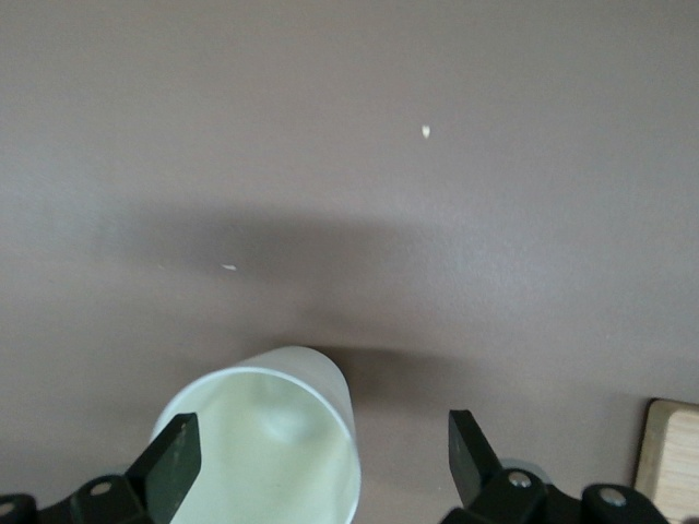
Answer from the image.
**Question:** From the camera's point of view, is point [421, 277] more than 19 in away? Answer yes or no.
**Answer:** no

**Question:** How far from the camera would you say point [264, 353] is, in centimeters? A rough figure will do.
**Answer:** It's 22 cm away.

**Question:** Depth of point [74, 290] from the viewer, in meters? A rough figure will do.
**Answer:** 0.24 m.

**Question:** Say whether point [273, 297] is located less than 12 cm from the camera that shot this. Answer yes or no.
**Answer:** no

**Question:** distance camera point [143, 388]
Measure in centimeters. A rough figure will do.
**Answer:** Its depth is about 23 cm.

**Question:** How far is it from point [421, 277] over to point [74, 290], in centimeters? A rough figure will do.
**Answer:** Roughly 19 cm.

